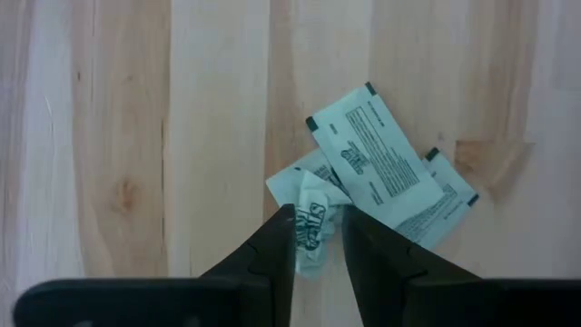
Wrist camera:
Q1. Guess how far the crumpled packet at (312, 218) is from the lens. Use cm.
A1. That's 12.4 cm.

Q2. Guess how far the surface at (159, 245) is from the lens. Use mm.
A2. Its depth is about 138 mm.

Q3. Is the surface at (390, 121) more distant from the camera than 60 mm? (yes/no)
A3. Yes.

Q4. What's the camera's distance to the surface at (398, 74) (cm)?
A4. Depth: 13.5 cm.

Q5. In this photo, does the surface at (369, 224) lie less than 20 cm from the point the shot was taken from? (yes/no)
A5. Yes.

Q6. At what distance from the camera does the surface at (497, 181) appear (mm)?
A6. I'd estimate 141 mm.

